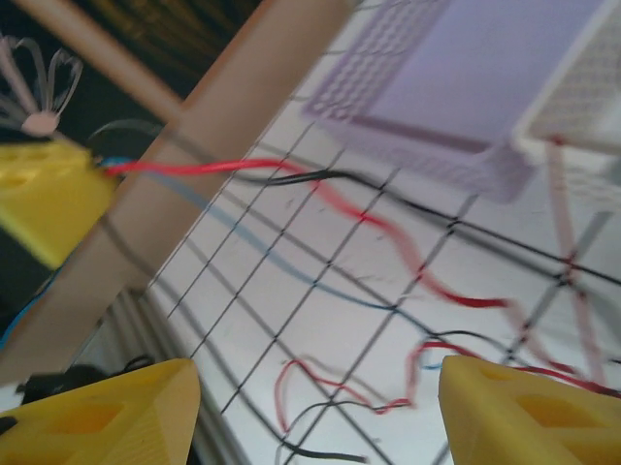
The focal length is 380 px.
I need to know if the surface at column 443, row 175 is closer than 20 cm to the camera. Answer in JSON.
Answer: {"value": false}
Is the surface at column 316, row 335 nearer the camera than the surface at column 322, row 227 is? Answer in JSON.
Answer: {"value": true}
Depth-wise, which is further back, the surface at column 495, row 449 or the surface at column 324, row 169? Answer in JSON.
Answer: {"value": "surface at column 324, row 169"}
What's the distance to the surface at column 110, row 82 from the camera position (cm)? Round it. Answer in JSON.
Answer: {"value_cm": 57}
